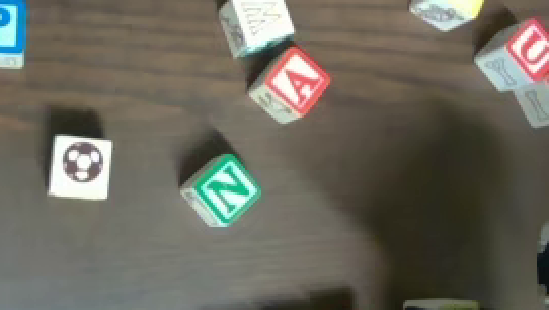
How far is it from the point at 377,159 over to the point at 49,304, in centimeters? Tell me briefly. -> Around 21.4 centimeters, point to point.
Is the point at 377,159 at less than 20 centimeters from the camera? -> no
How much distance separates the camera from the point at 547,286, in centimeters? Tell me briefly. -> 31.4 centimeters, roughly.
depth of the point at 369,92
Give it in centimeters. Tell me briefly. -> Looks like 42.6 centimeters.
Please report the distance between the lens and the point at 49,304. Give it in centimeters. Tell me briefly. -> Roughly 34.2 centimeters.
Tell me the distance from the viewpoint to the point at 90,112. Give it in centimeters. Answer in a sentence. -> Its depth is about 36.2 centimeters.
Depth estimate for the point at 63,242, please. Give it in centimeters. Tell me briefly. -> Roughly 34.9 centimeters.
